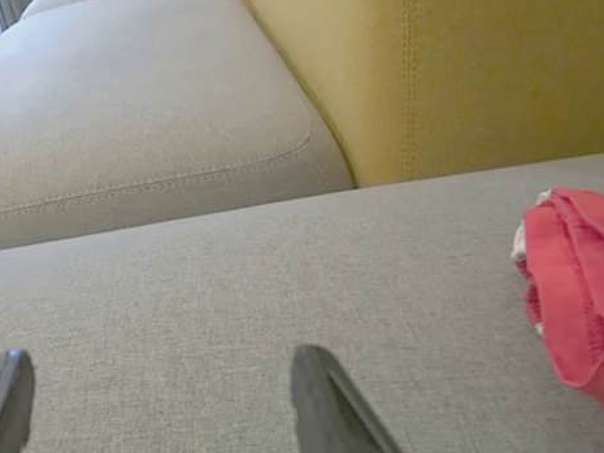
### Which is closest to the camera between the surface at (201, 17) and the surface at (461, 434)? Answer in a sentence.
The surface at (461, 434) is nearer.

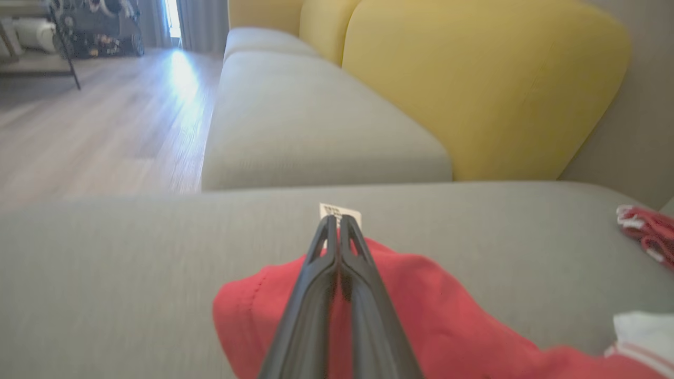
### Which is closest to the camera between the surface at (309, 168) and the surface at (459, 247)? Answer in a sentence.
The surface at (459, 247) is nearer.

